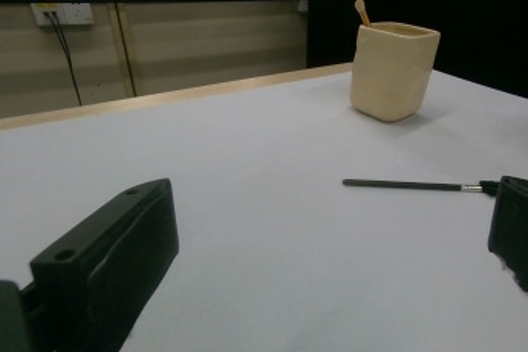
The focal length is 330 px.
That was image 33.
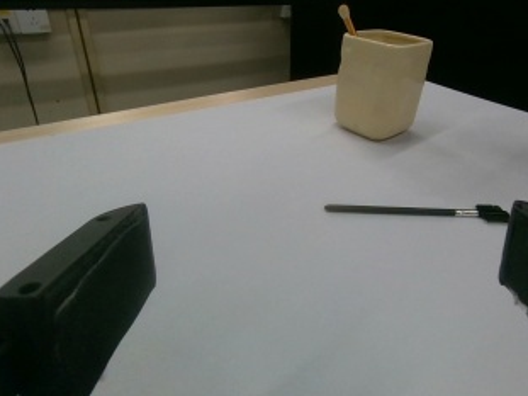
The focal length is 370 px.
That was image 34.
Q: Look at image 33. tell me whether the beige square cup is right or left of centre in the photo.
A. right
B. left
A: A
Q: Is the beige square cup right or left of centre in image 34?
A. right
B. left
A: A
